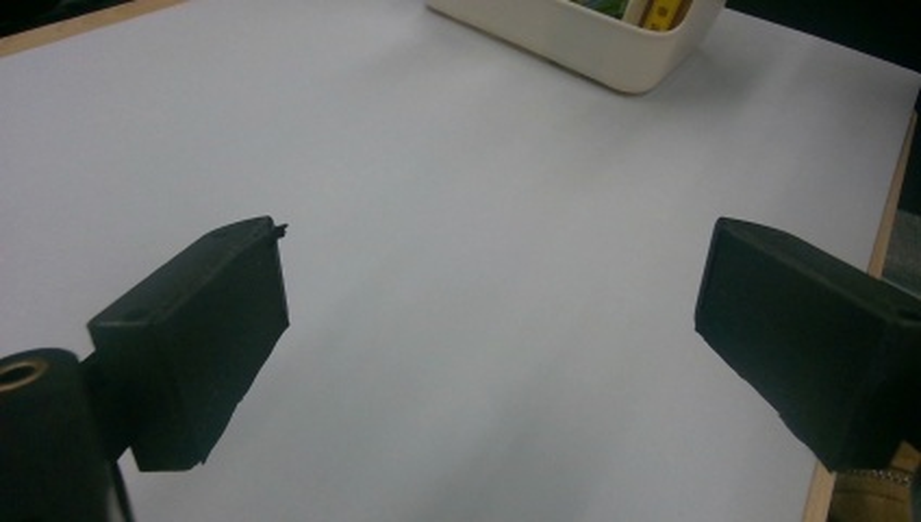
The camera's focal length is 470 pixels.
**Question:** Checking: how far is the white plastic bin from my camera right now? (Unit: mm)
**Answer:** 318

